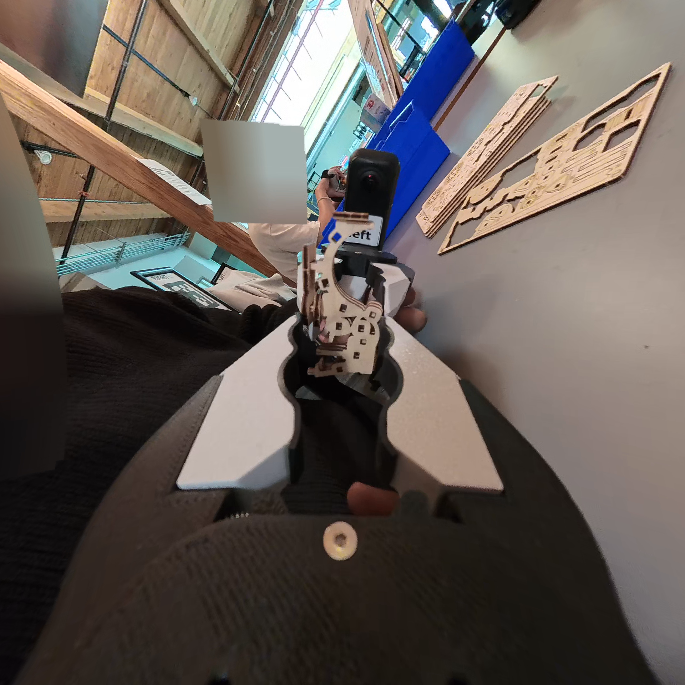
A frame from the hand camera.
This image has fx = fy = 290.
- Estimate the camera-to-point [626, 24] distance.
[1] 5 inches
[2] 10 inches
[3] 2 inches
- [2]
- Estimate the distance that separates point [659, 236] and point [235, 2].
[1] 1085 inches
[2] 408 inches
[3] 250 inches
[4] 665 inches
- [3]
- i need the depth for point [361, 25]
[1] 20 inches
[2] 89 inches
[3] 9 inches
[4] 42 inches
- [4]
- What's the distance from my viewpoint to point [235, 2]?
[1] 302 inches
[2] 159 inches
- [2]
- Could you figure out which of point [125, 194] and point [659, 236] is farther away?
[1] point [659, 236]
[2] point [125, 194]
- [2]
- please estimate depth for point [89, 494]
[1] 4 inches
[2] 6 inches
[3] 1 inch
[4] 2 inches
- [2]
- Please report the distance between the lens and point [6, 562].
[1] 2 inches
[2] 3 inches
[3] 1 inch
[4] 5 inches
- [4]
